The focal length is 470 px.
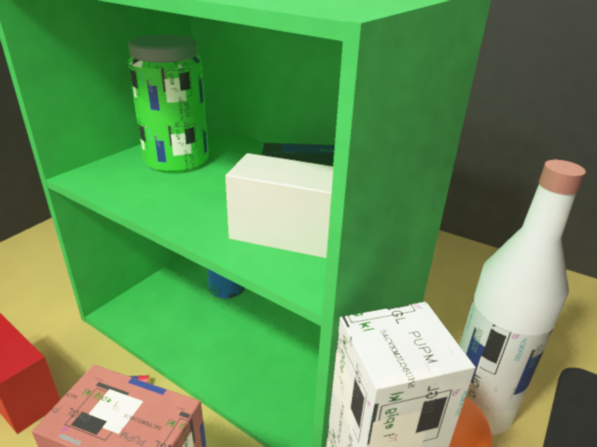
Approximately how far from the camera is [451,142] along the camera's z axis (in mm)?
455

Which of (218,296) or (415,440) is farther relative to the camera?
(218,296)

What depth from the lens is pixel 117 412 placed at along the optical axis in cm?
32.7

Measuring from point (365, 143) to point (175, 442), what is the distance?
230 mm

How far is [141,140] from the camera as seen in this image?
0.538 m

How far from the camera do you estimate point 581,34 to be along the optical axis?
62.3 centimetres

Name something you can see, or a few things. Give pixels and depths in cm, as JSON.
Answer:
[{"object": "jar", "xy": [169, 101], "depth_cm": 49.8}, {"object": "bottle", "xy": [520, 300], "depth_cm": 41.8}, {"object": "block", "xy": [280, 203], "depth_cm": 40.0}]

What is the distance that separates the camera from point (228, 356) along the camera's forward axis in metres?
0.583

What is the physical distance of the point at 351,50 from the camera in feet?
0.814

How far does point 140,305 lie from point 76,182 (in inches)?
8.25

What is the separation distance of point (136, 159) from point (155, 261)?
0.190 m

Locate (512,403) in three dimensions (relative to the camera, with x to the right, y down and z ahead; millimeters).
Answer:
(221, 186, 488)

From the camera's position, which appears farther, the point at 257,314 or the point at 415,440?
the point at 257,314

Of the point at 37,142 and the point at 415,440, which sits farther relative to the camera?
the point at 37,142

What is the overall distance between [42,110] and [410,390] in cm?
45.0

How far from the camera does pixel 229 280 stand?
25.58 inches

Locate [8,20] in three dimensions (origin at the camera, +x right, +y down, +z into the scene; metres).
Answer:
(-0.270, -0.190, 0.441)

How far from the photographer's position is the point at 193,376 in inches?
21.86
